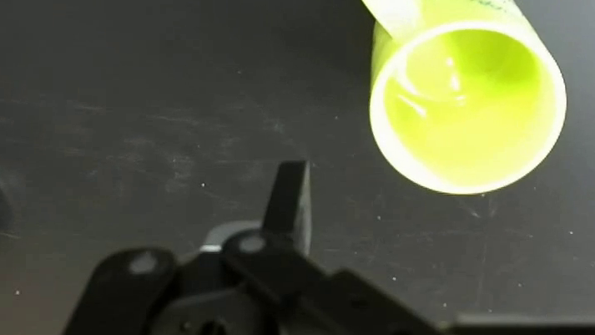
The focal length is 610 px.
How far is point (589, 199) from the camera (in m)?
0.406
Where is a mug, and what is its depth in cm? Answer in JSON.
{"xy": [469, 95], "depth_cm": 35.2}
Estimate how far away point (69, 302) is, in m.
0.466
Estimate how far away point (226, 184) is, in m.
0.410
